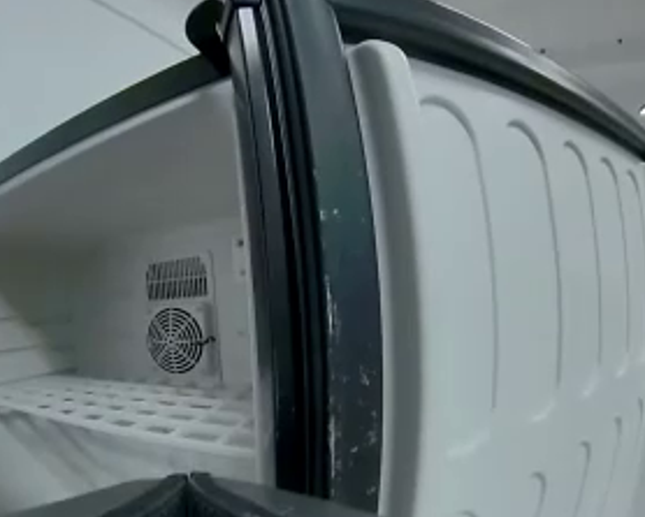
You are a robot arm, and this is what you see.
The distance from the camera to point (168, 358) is 35.7 centimetres.
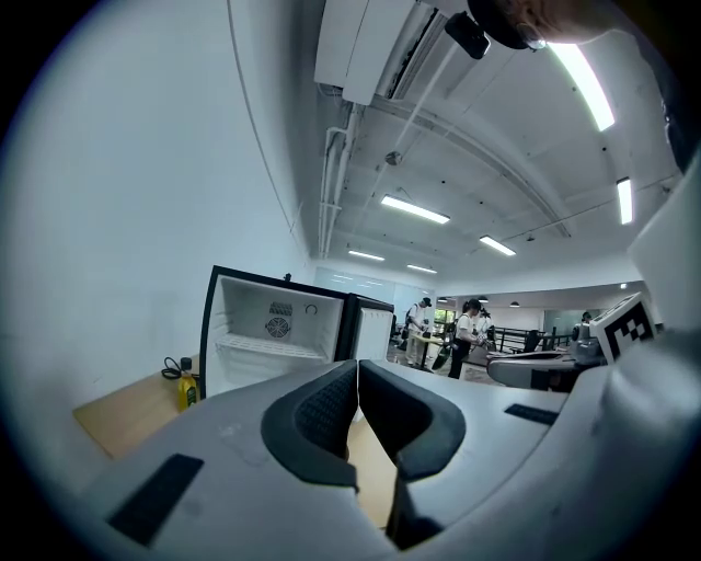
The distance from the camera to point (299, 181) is 192.1 centimetres.
